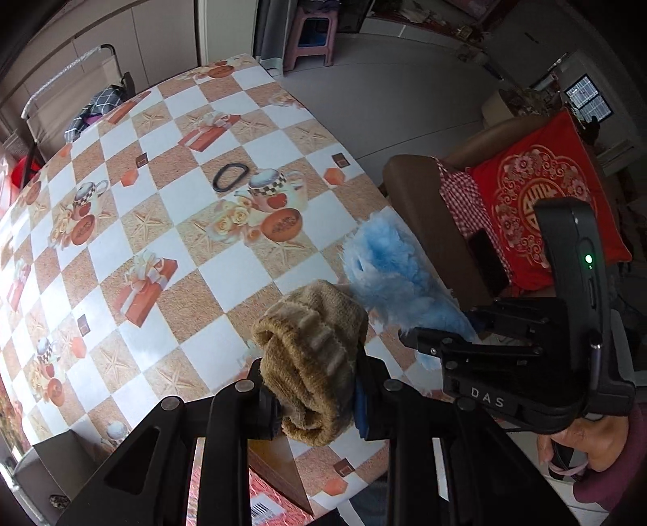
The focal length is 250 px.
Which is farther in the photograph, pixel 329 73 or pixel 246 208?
pixel 329 73

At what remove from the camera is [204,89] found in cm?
31.0

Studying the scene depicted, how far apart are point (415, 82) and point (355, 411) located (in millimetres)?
2100

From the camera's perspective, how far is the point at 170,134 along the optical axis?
28.6 centimetres

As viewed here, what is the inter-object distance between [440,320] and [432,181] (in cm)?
48.2

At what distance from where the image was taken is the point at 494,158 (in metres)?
0.48

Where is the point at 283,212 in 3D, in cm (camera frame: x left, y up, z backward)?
(4.2, 8.0, -30.0)

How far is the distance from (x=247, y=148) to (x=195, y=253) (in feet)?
0.54

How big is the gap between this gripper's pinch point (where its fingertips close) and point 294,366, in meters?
0.05

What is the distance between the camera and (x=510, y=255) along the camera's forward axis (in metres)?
0.51

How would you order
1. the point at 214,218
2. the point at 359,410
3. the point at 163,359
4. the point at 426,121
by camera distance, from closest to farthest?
the point at 359,410
the point at 163,359
the point at 214,218
the point at 426,121

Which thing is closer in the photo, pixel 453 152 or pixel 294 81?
pixel 453 152

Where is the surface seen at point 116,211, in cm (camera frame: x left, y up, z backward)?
(27.3, 8.8, -24.8)

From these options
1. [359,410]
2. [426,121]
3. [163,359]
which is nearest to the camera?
[359,410]

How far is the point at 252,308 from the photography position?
268 mm

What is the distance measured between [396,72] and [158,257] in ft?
6.57

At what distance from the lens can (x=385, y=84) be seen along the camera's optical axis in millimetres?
1239

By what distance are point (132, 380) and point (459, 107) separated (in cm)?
232.3

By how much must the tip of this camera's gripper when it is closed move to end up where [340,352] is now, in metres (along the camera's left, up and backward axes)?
(-0.009, 0.008, 0.046)

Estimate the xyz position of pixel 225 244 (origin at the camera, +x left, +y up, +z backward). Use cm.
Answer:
(10.8, 3.7, -27.6)

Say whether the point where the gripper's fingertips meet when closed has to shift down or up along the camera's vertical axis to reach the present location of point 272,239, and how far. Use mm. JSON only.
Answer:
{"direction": "up", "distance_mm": 78}

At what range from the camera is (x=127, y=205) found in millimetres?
253

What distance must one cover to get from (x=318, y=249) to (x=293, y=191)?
0.277 ft

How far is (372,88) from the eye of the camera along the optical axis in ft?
3.93

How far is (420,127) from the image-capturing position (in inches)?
47.22

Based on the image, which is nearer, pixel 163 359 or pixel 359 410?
pixel 359 410

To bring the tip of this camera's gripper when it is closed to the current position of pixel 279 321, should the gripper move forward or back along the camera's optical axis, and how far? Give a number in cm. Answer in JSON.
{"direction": "back", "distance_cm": 4.8}
